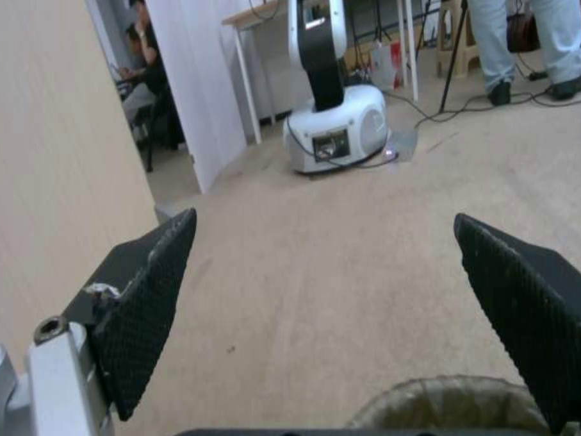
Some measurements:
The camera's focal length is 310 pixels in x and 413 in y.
1. Next: the surface at [441, 286] or the surface at [571, 148], which is closer to the camera?
surface at [441, 286]
2. Is it the surface at [456, 68] or the surface at [38, 242] that's farther from the camera?
surface at [456, 68]
3. For this image, determine the depth of the surface at [394, 170]. Use cm. Digits only.
138.7
4. Give me the range from the camera to the surface at [453, 362]. Use cm. Digits only.
61.0
